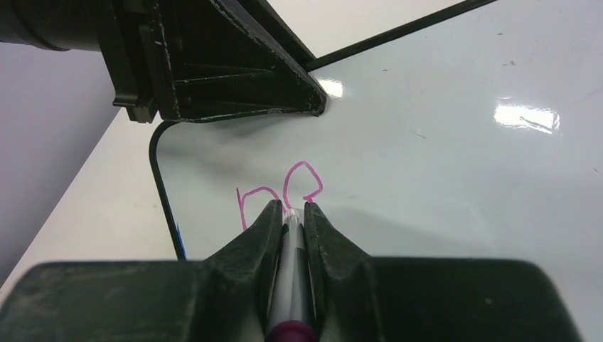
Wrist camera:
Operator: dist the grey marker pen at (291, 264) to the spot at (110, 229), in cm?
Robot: 44.9
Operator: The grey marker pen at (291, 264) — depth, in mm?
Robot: 98
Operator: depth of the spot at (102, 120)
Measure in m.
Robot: 0.604
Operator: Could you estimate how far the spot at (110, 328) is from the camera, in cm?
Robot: 2.9
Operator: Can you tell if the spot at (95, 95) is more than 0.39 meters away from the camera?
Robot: Yes.
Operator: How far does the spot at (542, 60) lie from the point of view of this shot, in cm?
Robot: 14.1
